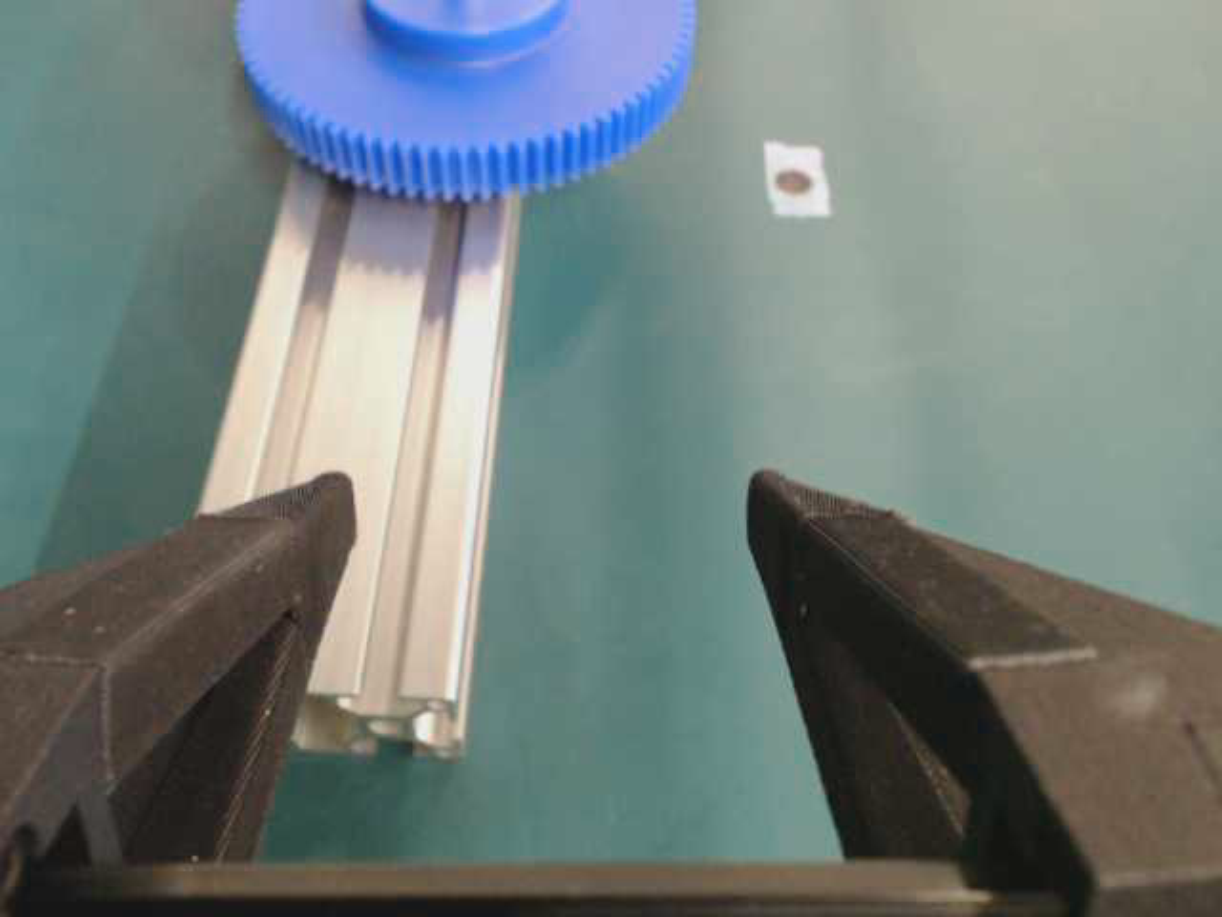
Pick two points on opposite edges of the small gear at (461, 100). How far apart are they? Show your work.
Physical size ≈ 10.7 cm
Endpoints: (260, 100), (678, 100)
Size in pixels = 678 − 260 = 418 px
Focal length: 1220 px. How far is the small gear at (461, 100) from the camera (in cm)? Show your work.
Depth = focal length × physical size ÷ size in pixels = 1220 × 10.7 ÷ 418 = 31.2 cm
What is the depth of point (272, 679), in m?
0.138
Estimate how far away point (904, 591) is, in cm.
11.1
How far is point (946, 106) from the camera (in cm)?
39.0
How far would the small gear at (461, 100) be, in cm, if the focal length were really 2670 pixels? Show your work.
Depth = focal length × physical size ÷ size in pixels = 2670 × 10.7 ÷ 418 = 68.3 cm
